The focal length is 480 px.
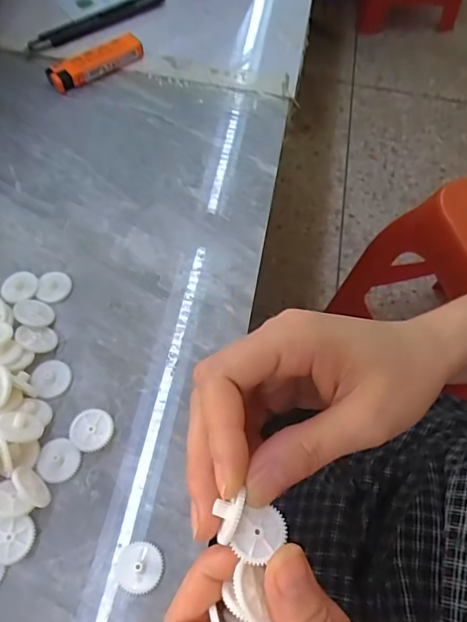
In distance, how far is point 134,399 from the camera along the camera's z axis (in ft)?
0.866

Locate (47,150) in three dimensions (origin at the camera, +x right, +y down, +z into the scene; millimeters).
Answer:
(-138, -120, 357)

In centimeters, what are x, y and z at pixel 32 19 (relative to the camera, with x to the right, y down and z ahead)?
(-17.9, -26.0, 42.7)

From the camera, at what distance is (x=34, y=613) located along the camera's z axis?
0.700 ft

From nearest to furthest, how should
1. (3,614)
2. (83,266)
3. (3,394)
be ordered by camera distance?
(3,614) → (3,394) → (83,266)

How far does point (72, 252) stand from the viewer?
310mm

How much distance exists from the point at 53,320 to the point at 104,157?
0.462ft

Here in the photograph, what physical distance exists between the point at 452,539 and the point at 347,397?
15.6cm

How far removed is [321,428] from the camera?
190 mm

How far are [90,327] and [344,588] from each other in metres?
0.235

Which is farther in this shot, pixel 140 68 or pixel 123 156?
pixel 140 68

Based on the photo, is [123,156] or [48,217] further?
[123,156]

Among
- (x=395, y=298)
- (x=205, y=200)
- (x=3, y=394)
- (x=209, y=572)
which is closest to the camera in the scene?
(x=209, y=572)

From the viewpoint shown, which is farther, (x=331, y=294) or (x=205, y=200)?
(x=331, y=294)

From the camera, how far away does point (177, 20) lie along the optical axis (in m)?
0.453

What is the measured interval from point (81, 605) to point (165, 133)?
313 millimetres

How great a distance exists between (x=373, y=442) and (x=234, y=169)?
233 mm

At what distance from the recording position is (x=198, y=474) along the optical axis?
0.608 feet

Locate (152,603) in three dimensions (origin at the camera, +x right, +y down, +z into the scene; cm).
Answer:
(-3.7, 13.3, 21.7)

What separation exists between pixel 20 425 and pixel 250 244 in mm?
176

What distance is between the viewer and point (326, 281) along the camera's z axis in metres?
1.253

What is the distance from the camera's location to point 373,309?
122.9cm

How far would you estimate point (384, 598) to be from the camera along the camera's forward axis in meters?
0.298
